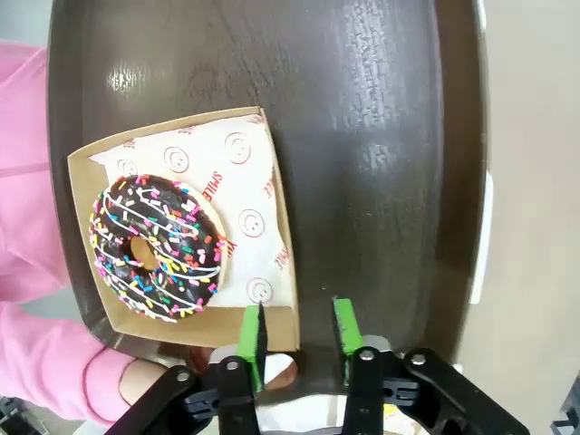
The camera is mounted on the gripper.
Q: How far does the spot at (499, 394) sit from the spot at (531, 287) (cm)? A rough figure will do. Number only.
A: 19
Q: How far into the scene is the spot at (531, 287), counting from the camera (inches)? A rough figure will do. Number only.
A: 13
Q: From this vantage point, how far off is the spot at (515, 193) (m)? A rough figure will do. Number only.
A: 0.32
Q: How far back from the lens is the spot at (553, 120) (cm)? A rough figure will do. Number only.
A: 28
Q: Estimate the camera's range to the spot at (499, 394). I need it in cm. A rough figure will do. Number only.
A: 39
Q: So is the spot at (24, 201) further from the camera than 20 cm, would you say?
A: Yes
